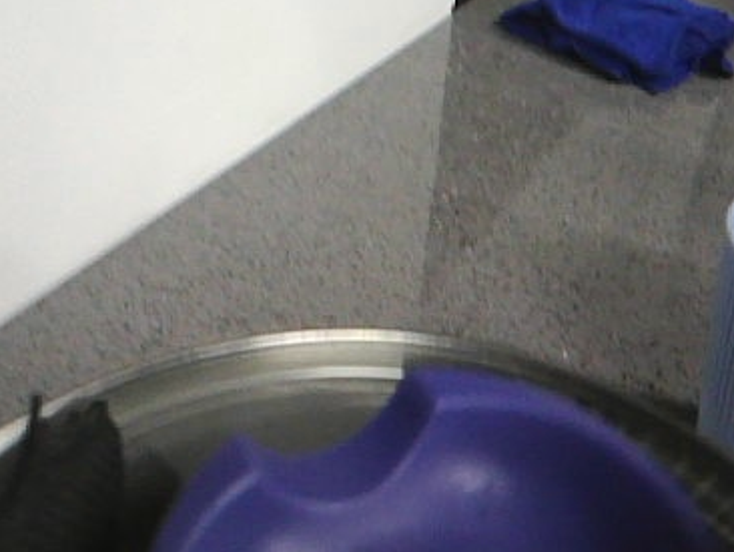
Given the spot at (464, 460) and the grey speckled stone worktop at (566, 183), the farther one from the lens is the grey speckled stone worktop at (566, 183).
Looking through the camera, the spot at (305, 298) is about 0.457 metres away.
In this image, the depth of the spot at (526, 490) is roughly 0.107 metres.
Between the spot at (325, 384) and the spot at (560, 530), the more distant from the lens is the spot at (325, 384).
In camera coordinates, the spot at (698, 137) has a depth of 0.615 metres.
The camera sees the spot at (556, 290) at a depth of 0.475 metres.
